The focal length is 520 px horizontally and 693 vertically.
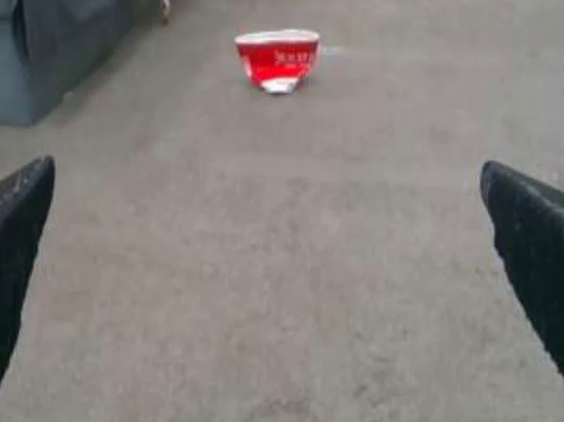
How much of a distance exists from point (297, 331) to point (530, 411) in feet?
0.709

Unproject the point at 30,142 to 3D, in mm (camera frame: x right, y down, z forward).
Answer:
(-454, -91, 882)

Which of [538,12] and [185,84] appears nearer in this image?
[185,84]

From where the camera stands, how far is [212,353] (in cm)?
54.4

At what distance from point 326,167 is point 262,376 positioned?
0.339 metres

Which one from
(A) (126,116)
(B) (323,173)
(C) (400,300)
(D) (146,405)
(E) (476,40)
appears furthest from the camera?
(E) (476,40)

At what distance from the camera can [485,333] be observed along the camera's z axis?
568 millimetres

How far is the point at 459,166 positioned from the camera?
0.802 metres

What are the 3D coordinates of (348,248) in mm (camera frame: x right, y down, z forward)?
(80, 35, 669)

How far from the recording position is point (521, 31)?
1.175 meters

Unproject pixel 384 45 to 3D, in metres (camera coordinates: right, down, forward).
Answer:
(0.217, -0.265, 1.142)

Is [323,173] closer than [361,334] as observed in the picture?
No

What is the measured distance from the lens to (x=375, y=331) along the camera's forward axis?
568 millimetres

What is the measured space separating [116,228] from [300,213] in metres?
0.255

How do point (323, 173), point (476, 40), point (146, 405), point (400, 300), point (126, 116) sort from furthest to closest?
point (476, 40) > point (126, 116) > point (323, 173) > point (400, 300) > point (146, 405)

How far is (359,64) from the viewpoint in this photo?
107.5 cm

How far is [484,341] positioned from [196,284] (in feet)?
1.019

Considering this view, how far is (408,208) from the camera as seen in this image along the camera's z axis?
0.728 meters

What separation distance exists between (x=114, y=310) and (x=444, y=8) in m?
1.013

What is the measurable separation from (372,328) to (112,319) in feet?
0.941

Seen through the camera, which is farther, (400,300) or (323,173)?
(323,173)

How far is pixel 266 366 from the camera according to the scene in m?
0.533

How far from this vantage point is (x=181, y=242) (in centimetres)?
67.9
